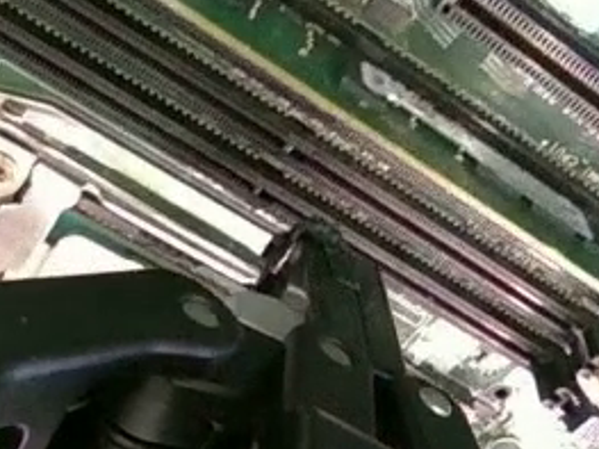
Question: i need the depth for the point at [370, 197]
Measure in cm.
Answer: 17.0

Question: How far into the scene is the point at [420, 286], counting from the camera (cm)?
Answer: 18.1

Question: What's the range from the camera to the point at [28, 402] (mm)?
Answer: 91

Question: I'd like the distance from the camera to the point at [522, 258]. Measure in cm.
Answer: 17.5

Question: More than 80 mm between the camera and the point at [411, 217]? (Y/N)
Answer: Y

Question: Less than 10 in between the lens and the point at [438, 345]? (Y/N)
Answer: Y

